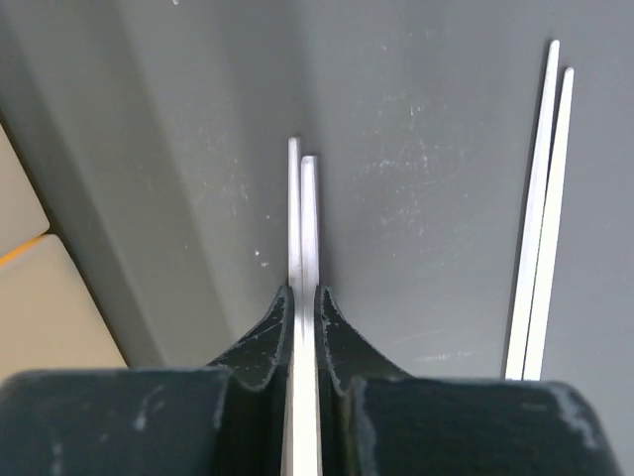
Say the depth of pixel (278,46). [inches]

around 4.6 inches

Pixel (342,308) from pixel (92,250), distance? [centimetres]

around 9.6 centimetres

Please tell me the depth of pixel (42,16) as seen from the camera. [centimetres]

around 11.2 centimetres

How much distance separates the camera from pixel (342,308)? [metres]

around 0.153 metres

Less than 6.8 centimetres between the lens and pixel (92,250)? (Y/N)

N

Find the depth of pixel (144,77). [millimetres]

around 119 millimetres

